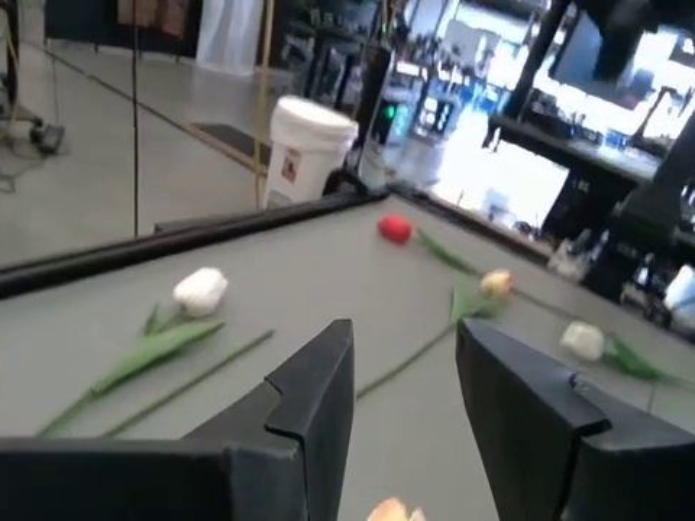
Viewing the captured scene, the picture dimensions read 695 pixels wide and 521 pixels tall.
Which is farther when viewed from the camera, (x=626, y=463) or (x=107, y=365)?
(x=107, y=365)

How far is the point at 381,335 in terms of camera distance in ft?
1.425

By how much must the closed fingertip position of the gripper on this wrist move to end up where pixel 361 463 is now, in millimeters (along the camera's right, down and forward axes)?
(-4, 111, 191)

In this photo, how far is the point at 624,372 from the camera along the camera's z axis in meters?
0.507

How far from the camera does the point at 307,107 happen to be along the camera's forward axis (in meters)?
2.494

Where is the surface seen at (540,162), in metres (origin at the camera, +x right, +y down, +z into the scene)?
(0.508, -0.257, 1.217)

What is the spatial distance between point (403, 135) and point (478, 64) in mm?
1019

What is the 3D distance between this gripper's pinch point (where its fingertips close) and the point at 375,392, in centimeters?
26.9

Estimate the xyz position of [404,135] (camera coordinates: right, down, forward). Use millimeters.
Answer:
(612, -1332, 4990)

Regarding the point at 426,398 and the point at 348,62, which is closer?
the point at 426,398

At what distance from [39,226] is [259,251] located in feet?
5.985

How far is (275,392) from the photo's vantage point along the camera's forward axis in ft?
0.227

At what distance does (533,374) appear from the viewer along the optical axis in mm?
74

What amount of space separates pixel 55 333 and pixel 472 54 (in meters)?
5.073

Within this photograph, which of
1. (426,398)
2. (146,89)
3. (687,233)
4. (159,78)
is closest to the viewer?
(426,398)

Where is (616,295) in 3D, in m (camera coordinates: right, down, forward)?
(0.388, 0.051, 0.662)

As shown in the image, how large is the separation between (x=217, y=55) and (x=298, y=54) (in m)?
1.281

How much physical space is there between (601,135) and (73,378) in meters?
1.438

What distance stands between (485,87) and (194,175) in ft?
10.767

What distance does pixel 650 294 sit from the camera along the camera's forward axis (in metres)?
0.668

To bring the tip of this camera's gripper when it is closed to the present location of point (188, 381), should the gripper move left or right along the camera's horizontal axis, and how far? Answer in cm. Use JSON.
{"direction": "left", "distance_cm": 12.0}

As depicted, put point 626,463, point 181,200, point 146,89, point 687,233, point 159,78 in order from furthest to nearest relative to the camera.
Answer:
point 159,78, point 146,89, point 181,200, point 687,233, point 626,463

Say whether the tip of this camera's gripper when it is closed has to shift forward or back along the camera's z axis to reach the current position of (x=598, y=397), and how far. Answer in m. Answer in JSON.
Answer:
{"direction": "back", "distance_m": 0.043}

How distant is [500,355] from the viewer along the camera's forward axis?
0.082 metres

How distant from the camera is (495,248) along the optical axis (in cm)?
72.0

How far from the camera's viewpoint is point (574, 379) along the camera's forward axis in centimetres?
7.2

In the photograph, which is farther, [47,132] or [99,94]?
[99,94]
